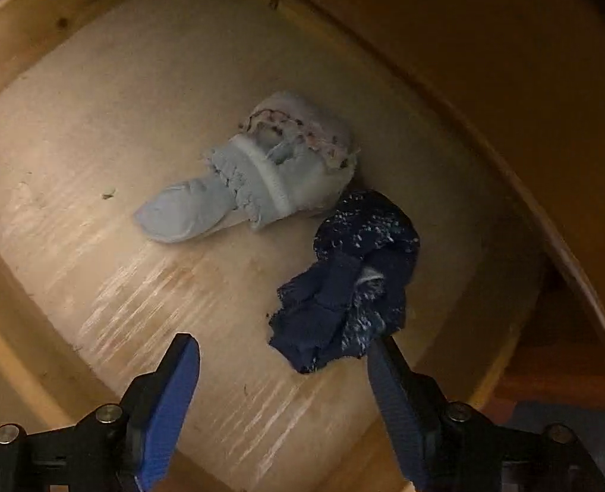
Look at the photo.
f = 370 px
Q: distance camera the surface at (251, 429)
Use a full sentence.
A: In this image, the depth of the surface at (251, 429) is roughly 18.4 centimetres.
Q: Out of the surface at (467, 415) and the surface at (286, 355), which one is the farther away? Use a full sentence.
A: Between the surface at (467, 415) and the surface at (286, 355), the one lying at greater depth is the surface at (286, 355).
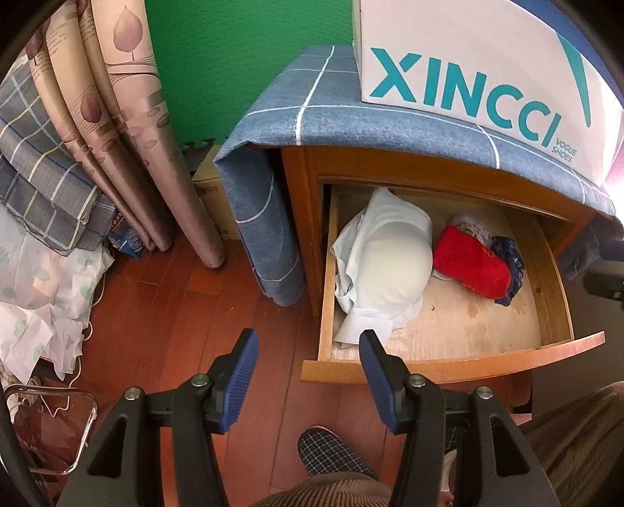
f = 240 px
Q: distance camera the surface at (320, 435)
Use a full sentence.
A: In this image, the depth of the surface at (320, 435) is roughly 38.2 centimetres.
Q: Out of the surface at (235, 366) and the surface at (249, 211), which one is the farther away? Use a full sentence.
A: Between the surface at (235, 366) and the surface at (249, 211), the one lying at greater depth is the surface at (249, 211).
